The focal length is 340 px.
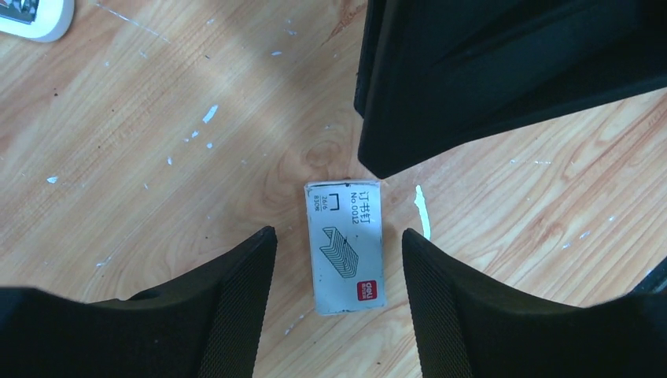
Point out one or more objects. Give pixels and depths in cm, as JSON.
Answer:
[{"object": "pale blue staple box", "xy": [346, 246], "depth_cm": 14.1}]

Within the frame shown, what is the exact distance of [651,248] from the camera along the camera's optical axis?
17.7 centimetres

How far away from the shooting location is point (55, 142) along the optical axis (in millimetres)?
138

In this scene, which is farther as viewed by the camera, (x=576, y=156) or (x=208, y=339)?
(x=576, y=156)

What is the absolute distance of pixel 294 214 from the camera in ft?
0.50

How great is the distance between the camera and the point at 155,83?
0.460 feet

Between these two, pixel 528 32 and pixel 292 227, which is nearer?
pixel 528 32

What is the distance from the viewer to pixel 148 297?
2.85 inches

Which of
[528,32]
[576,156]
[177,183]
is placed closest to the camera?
[528,32]

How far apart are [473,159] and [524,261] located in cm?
5.9

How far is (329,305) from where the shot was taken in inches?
5.63

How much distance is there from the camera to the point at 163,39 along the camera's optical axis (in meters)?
0.14

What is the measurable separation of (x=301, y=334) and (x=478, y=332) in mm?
112

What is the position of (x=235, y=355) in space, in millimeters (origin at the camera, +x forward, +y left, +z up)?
(92, 28, -44)

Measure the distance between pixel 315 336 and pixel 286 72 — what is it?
0.12 meters

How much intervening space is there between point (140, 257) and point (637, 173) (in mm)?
243

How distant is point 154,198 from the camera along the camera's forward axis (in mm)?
145

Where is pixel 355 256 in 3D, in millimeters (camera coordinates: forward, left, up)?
(141, -7, -27)
